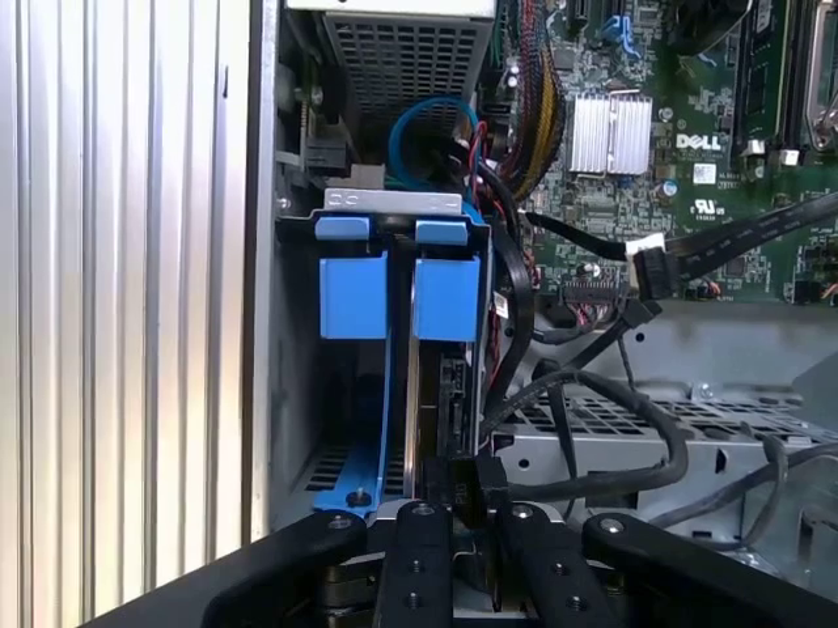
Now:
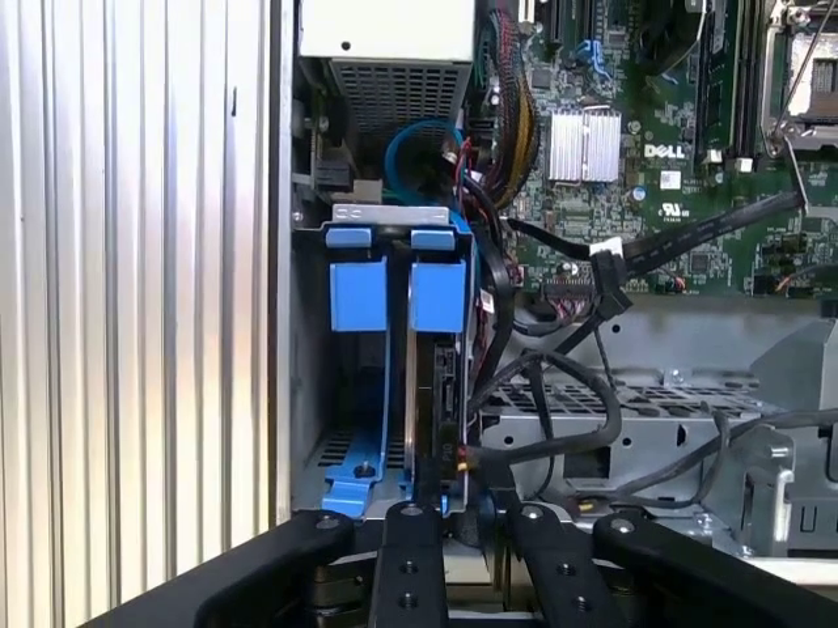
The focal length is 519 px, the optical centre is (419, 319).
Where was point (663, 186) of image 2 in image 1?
[696, 180]
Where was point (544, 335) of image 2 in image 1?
[561, 343]
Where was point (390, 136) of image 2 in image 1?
[395, 117]
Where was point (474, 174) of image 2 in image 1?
[489, 162]
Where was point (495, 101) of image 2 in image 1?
[512, 83]
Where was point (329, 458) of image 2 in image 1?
[319, 481]
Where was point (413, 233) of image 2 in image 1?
[418, 224]
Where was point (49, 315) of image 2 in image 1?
[20, 313]
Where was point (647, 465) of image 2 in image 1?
[681, 494]
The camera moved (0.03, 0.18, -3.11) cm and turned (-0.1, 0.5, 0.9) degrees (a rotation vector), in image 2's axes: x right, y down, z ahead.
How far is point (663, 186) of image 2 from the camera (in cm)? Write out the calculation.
Same point in image 1: (696, 180)
Lens distortion: small
Corrected for the turn = (696, 180) rotated by (0.1, -0.5, -0.9) degrees = (688, 175)
Shift in x = 688 - 663 = 25 px
Pixels from centre = 688 - 419 = 269 px
Depth = (focal length * move right - pixels from centre * move ahead) / shift = (519 * 0.03 - 269 * (-3.11)) / 25 = (15.57 - (-836.59)) / 25 = 852.16 / 25 = 34.1 cm
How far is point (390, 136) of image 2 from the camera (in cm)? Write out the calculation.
Same point in image 1: (395, 117)
Lens distortion: small
Corrected for the turn = (395, 117) rotated by (0.1, -0.5, -0.9) degrees = (387, 116)
Shift in y = 116 - 136 = -20 px
Pixels from centre = 116 - 319 = -203 px
Depth = (focal length * move down - pixels from centre * move ahead) / shift = (519 * 0.18 - (-203) * (-3.11)) / (-20) = (93.42 - 631.33) / (-20) = -537.91 / (-20) = 26.9 cm
